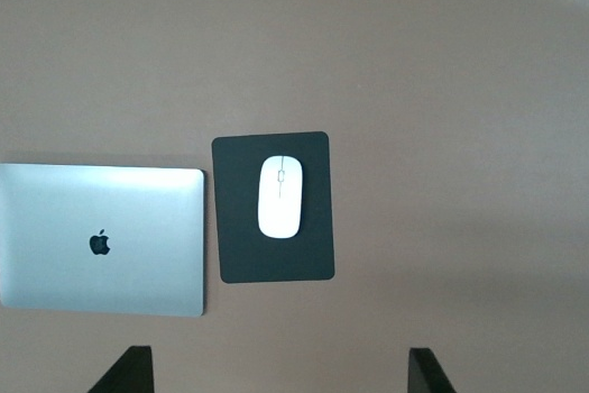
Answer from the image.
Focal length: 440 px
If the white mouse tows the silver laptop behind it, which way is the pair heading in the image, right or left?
right
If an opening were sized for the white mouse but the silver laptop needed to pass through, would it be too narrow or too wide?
too narrow
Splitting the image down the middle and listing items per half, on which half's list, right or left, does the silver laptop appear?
left
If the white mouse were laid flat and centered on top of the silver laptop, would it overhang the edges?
no
